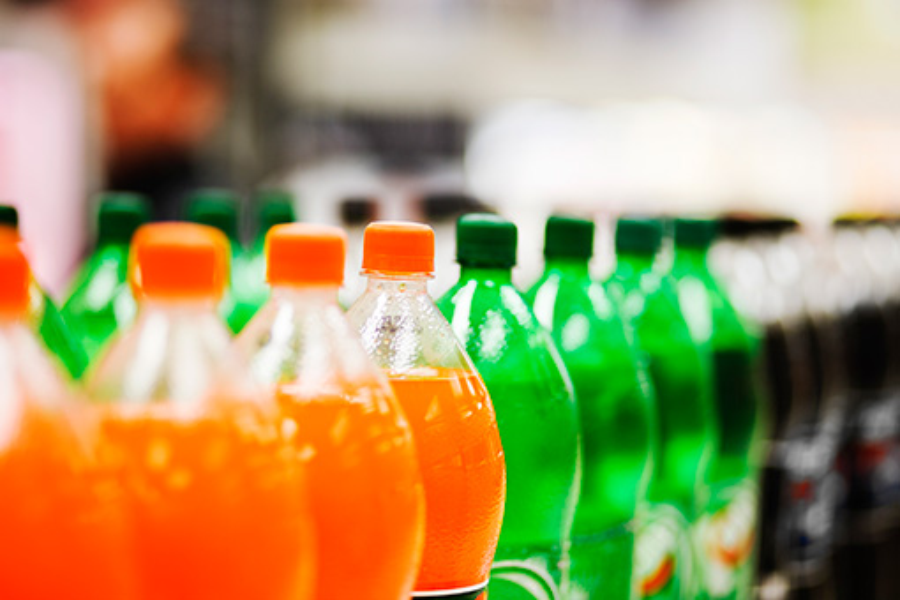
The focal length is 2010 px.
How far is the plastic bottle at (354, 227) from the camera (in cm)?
152.7
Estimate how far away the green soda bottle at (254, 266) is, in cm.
135.5
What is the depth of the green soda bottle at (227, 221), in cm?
132.3
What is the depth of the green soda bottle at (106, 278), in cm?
120.3
